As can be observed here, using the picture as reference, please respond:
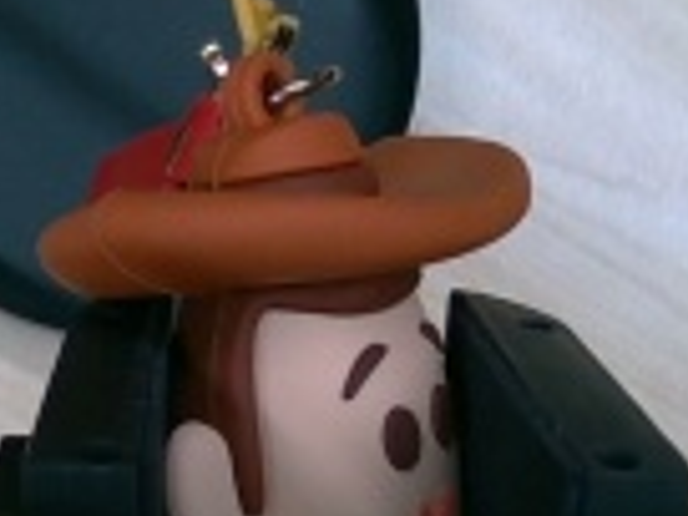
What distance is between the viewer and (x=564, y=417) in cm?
8.3

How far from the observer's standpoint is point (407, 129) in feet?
1.04

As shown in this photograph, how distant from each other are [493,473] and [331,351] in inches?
0.66

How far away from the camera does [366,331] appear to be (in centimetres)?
9.3

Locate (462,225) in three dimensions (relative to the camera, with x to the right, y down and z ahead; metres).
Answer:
(0.009, -0.002, 0.090)

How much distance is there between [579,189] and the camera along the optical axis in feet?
1.07

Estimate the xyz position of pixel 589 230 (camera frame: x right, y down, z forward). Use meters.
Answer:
(0.069, -0.007, 0.326)

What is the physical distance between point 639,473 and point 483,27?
261 mm

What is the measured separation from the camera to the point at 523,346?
9.6 centimetres

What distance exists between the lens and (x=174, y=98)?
309mm

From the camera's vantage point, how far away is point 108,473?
0.07 m

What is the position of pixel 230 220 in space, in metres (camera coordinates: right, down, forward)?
(-0.009, -0.003, 0.086)

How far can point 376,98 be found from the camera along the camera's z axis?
316 mm

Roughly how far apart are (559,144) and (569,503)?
258 millimetres

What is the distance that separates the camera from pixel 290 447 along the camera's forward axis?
0.09 meters
